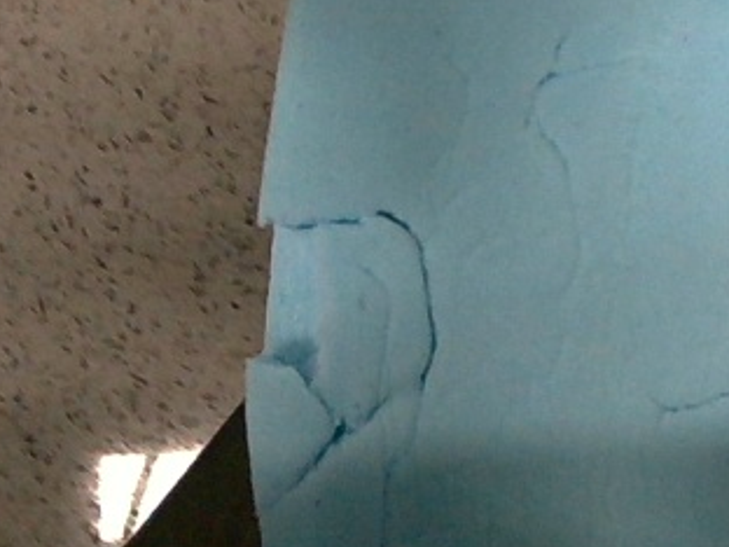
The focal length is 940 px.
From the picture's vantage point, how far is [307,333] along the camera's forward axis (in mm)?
70

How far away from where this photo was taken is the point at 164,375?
0.22 m

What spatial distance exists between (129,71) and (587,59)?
0.17 metres

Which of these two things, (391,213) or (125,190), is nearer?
(391,213)

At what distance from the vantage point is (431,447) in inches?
2.72

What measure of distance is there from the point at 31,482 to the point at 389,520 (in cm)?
16.6

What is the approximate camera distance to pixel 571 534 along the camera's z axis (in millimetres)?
69

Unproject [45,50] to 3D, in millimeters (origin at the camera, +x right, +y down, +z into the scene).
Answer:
(-73, -51, 215)

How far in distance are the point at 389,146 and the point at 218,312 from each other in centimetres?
15.7

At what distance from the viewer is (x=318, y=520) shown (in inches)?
2.81

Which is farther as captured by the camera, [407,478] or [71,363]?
[71,363]

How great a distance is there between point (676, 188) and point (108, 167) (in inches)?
6.78

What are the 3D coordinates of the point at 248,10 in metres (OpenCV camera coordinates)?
(-0.027, -0.062, 0.219)

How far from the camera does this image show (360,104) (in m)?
0.07

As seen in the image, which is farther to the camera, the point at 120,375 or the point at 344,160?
the point at 120,375

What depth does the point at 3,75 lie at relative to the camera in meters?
0.21

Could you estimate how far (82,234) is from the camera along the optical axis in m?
0.22

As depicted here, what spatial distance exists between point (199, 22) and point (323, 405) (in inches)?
6.57

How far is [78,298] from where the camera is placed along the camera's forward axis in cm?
21.6

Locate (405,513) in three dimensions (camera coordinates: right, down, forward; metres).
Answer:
(0.003, 0.017, 0.070)
